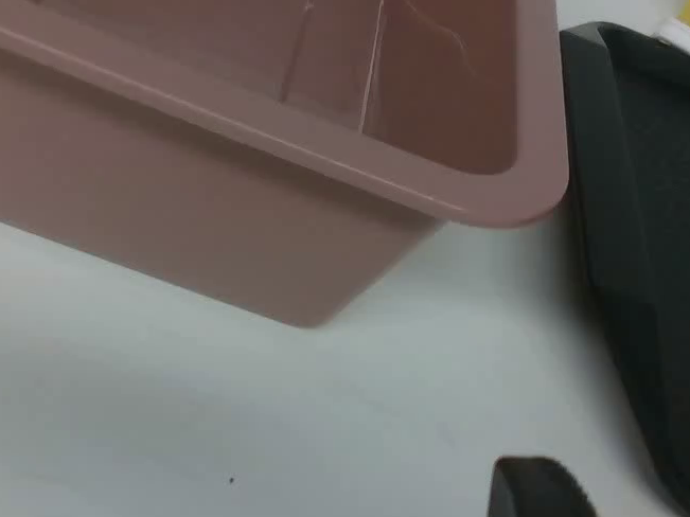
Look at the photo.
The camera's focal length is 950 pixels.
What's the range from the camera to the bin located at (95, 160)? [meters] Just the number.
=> 0.236
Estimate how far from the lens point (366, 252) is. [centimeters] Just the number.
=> 24.8
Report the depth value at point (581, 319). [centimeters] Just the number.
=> 35.2
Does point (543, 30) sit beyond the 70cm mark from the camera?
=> Nope
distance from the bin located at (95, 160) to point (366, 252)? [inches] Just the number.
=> 2.9
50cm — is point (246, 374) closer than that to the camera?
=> Yep
